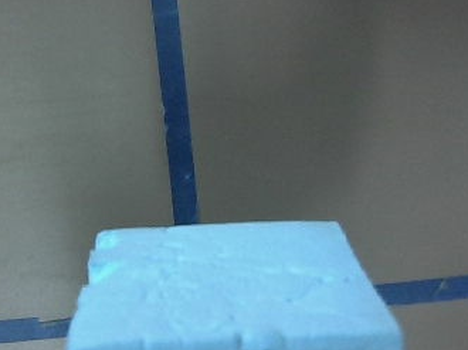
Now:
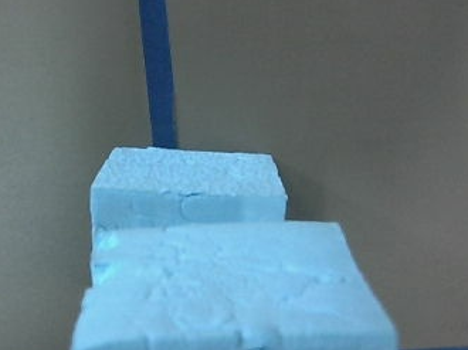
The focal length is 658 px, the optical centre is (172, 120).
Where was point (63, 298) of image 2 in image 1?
out of view
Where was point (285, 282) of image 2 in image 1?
moved
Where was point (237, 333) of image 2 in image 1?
moved
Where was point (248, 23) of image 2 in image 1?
out of view
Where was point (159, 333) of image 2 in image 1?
moved
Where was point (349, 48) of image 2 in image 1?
out of view
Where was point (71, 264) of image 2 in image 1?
out of view
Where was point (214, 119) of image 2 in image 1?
out of view
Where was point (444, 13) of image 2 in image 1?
out of view
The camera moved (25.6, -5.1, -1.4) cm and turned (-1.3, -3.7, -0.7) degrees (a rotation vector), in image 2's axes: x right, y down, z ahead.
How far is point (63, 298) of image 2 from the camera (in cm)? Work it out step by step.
Same point in image 1: out of view, so can't triangulate
Depth by eye ≈ 25.9 cm
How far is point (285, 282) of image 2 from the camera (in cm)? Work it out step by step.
Same point in image 1: it moved, so can't triangulate
Depth by eye ≈ 14.1 cm
